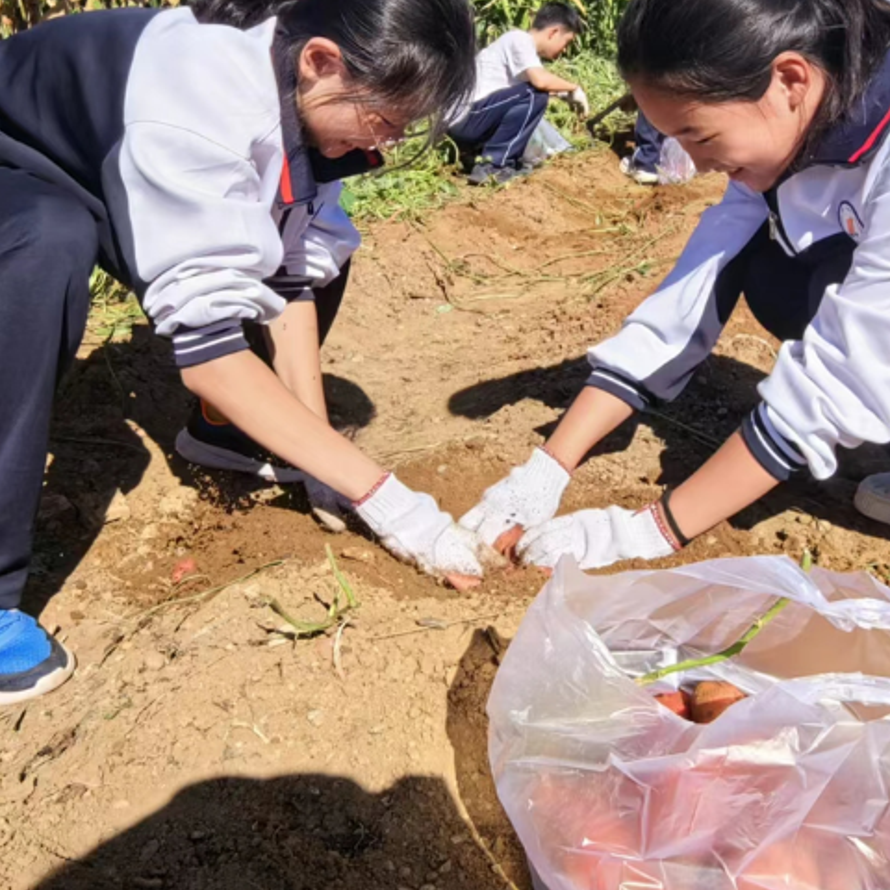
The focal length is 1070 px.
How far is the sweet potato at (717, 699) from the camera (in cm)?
136.2
